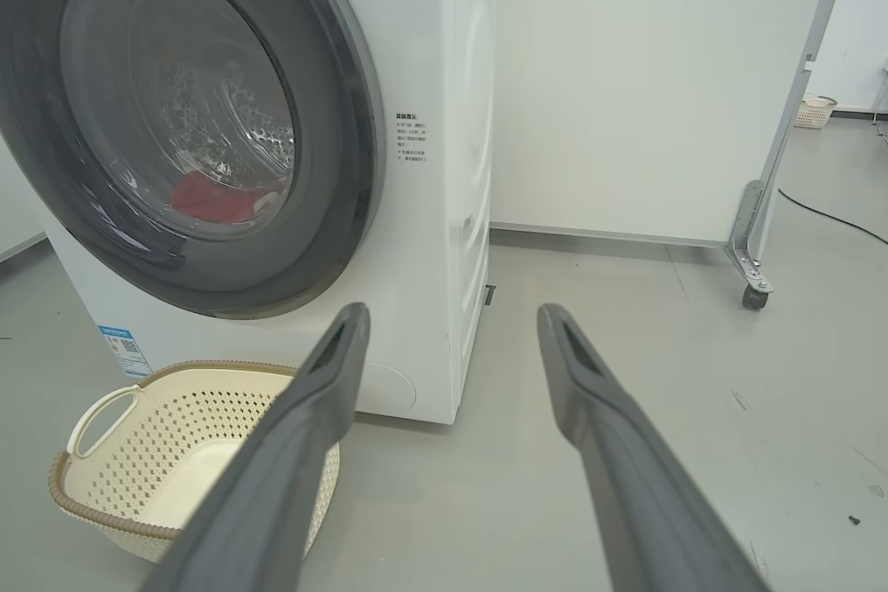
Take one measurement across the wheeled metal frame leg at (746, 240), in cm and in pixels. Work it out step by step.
Actual size ≈ 24.4 cm
Edge pixels: (743, 196), (752, 307)
Size in the image = sqrt((752 - 743)^2 + (307 - 196)^2) = 111 px
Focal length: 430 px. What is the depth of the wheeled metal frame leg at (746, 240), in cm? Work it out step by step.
Depth = focal length * actual size / size in the image = 430 * 24.4 / 111 = 94.5 cm
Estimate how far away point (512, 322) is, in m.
0.893
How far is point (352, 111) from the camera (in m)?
0.373
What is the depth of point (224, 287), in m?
0.515
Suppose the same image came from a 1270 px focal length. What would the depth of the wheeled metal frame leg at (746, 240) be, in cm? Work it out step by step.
Depth = focal length * actual size / size in the image = 1270 * 24.4 / 111 = 279.2 cm
